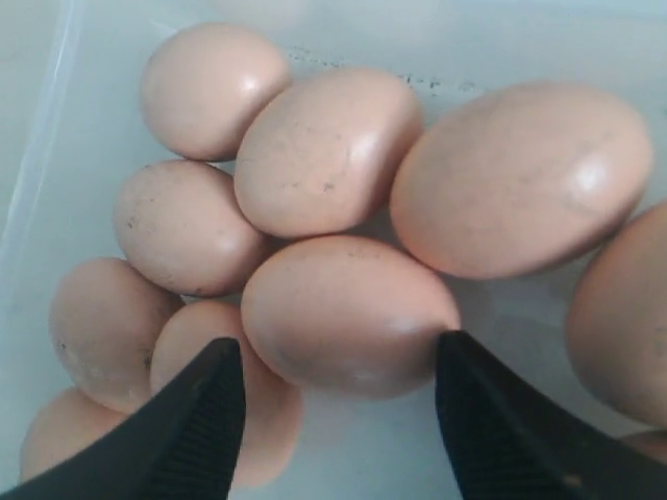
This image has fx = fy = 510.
the spot at pixel (585, 369) or the spot at pixel (427, 431) nearer to camera -> The spot at pixel (585, 369).
the spot at pixel (476, 438) or the spot at pixel (643, 51) nearer to camera -> The spot at pixel (476, 438).
the spot at pixel (548, 308) or the spot at pixel (78, 214) nearer to camera -> The spot at pixel (548, 308).
Please report the distance between the lens and the spot at pixel (347, 255). -> 12.6 centimetres.
